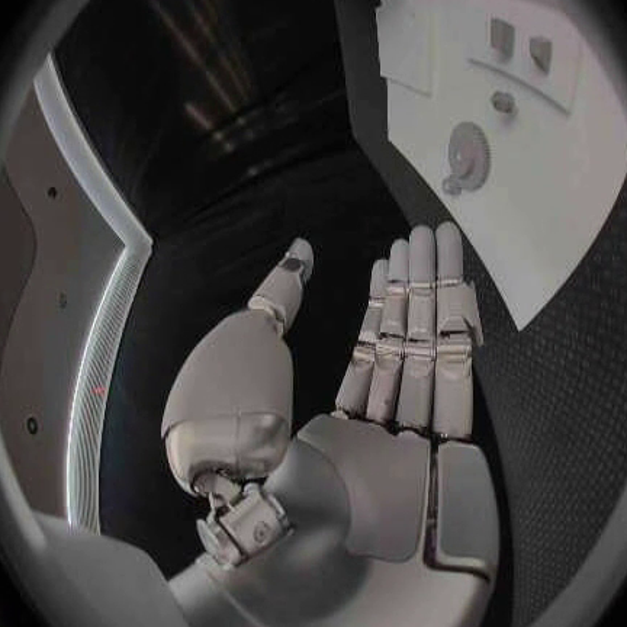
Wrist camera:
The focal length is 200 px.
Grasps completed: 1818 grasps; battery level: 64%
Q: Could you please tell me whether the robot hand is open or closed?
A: It is open.
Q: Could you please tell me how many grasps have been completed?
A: 1818 grasps.
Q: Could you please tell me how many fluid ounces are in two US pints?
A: There are 32 US fluid ounces in two US pints.
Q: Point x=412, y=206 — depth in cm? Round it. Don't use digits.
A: Thirty-four centimetres
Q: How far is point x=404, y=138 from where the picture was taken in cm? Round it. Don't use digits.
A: Twenty-eight centimetres
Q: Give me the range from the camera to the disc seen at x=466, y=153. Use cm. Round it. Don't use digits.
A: Fourteen centimetres
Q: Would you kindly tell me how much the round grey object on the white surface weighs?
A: I'm sorry, but I can't tell its weight from a photo.
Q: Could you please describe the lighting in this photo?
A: The lighting is rather dim overall, with a bright glowing strip along the left side.
